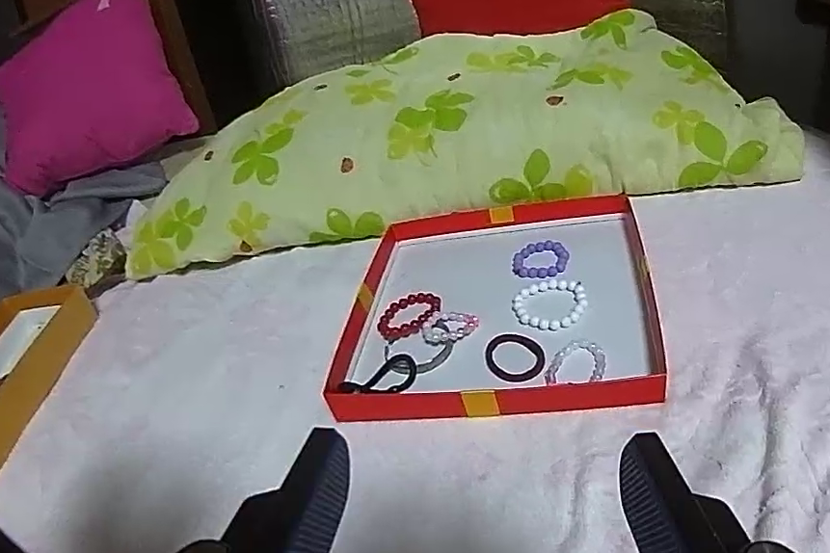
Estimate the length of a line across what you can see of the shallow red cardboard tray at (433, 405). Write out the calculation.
Real span ≈ 28.2 cm
Edge pixels: (345, 323), (653, 297)
Span in pixels = sqrt((653 - 345)^2 + (323 - 297)^2) = 309 px
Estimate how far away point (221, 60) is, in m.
1.139
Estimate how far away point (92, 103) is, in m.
0.836
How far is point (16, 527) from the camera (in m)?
0.413
